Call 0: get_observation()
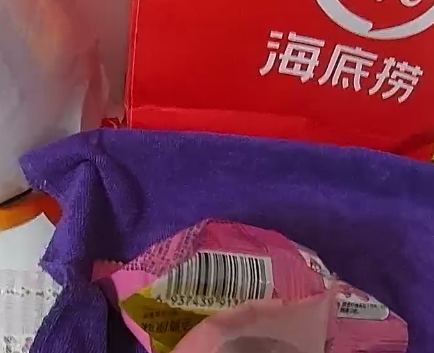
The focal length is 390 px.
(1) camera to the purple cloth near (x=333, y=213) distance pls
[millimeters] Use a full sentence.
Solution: The distance from the camera to the purple cloth near (x=333, y=213) is 239mm.
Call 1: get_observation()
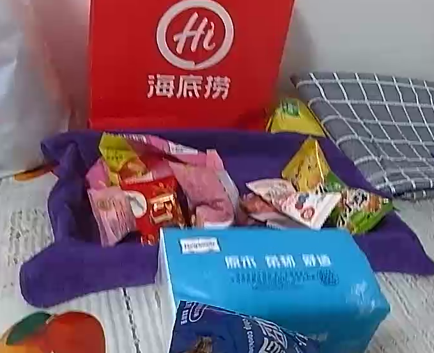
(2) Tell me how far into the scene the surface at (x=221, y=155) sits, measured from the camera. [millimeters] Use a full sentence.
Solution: The camera's distance to the surface at (x=221, y=155) comes out to 492mm.
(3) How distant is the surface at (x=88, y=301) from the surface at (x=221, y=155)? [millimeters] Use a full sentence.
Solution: In the real scene, the surface at (x=221, y=155) and the surface at (x=88, y=301) are separated by 265mm, point to point.
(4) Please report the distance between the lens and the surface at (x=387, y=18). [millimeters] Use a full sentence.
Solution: The surface at (x=387, y=18) sits 592mm from the camera.
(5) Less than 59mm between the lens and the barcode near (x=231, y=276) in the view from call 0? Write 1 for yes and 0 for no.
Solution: 0
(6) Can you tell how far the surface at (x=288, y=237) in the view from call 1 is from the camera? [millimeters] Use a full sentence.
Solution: The depth of the surface at (x=288, y=237) in the view from call 1 is 286mm.
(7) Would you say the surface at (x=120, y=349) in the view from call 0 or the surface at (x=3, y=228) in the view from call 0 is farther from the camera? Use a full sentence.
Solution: Of the surface at (x=120, y=349) in the view from call 0 and the surface at (x=3, y=228) in the view from call 0, the one farther from the camera is the surface at (x=3, y=228) in the view from call 0.
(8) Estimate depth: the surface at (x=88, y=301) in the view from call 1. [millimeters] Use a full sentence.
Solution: The depth of the surface at (x=88, y=301) in the view from call 1 is 279mm.
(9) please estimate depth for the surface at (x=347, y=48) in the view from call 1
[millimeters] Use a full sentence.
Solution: The estimated depth of the surface at (x=347, y=48) in the view from call 1 from the camera is 606mm.
